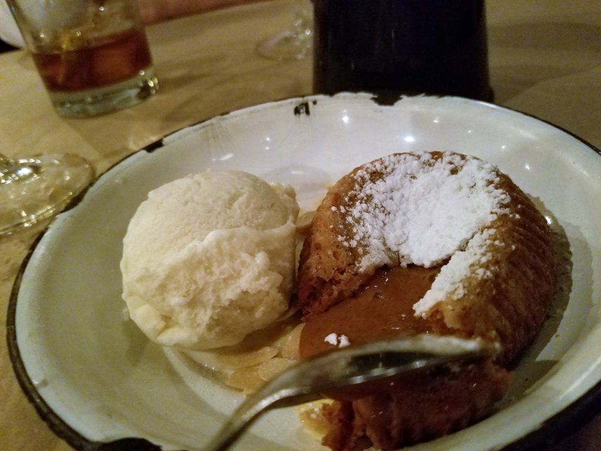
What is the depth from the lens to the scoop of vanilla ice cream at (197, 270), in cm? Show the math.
Edges: (120, 261), (296, 263)
Actual size across the line of sight ~ 5.7 cm
Size in pixels = sqrt((296 - 120)**2 + (263 - 261)**2) = 176 px
Focal length ~ 470 px
Depth = focal length * actual size / size in pixels = 470 * 5.7 / 176 = 15.2 cm
